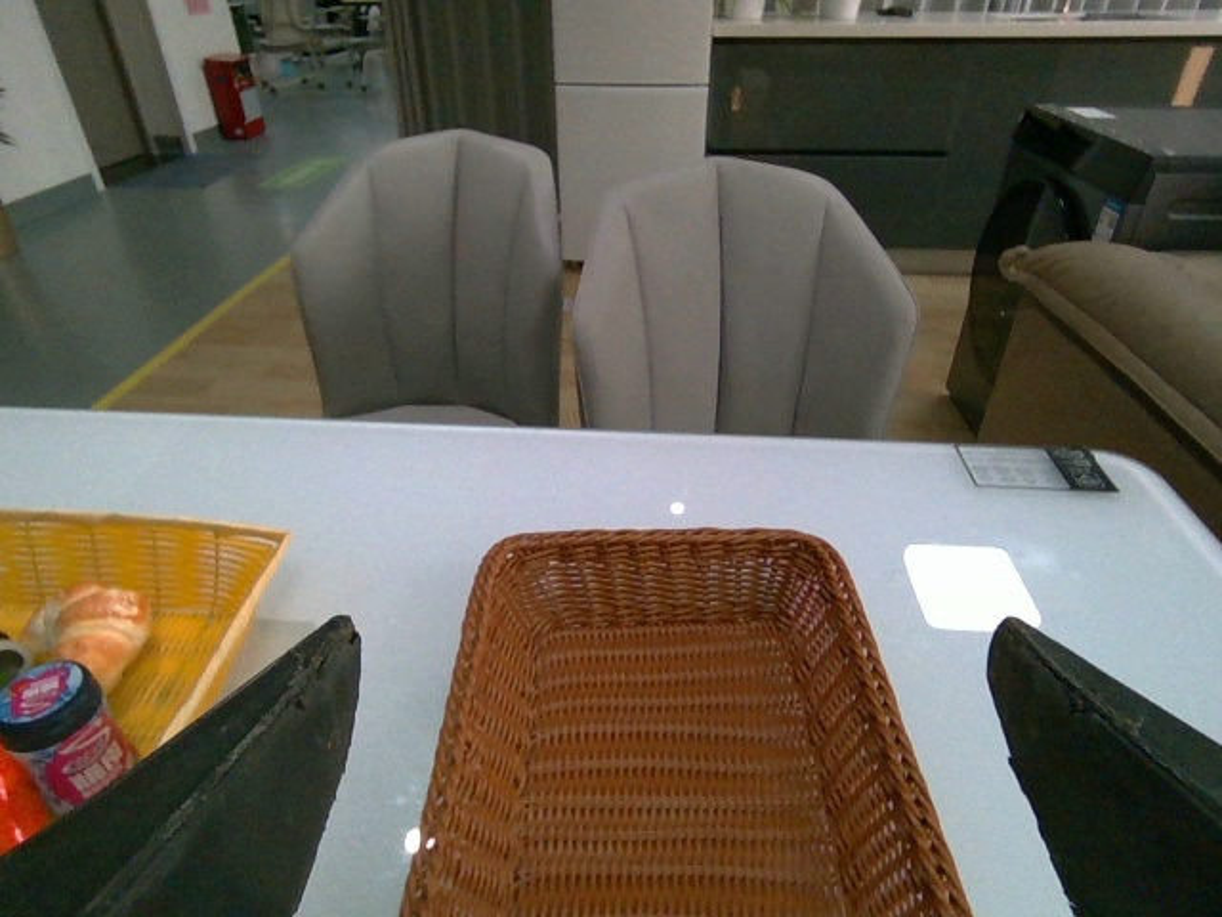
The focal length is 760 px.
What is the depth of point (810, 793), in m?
0.444
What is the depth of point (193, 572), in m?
0.567
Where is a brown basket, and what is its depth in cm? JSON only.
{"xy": [673, 730], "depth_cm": 47.7}
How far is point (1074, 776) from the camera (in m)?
0.083
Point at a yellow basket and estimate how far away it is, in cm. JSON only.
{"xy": [201, 574], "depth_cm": 56.7}
